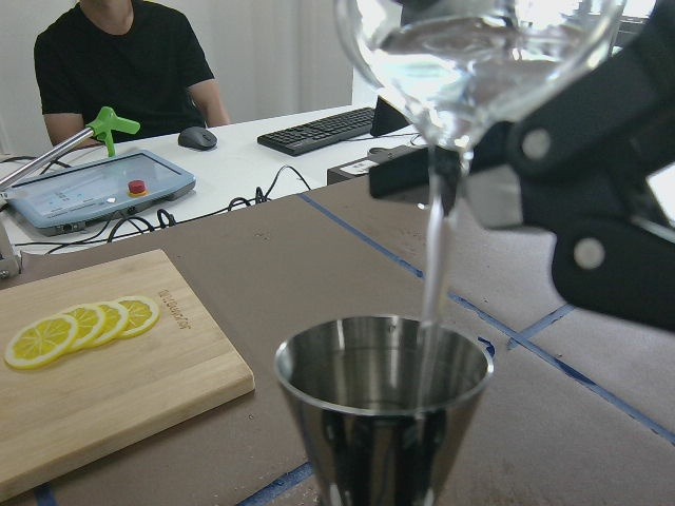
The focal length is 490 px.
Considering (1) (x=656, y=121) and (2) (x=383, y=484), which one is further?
(2) (x=383, y=484)

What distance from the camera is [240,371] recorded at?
39.9 cm

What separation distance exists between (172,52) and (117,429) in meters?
1.355

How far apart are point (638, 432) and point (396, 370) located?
31.6cm

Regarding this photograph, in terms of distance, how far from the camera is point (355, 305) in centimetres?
51.0

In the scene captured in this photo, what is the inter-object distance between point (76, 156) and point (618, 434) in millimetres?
1133

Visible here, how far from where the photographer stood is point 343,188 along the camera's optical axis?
0.764 m

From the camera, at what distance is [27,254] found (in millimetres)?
541

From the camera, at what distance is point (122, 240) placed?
0.604 m

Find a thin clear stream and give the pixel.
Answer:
[435, 265]

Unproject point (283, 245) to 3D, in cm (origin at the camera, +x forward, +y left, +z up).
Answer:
(61.0, 6.8, 1.3)

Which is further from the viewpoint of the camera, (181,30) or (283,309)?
(181,30)

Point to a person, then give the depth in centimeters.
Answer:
[128,63], 139.5 centimeters

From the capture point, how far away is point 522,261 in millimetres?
594

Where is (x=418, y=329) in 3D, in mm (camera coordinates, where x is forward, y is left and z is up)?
(165, -27, -25)

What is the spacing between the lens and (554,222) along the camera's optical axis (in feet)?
0.328

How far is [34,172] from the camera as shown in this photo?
3.272ft

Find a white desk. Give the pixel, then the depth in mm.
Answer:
(265, 158), 1157 mm

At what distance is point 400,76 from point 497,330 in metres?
0.417

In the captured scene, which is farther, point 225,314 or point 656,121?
point 225,314
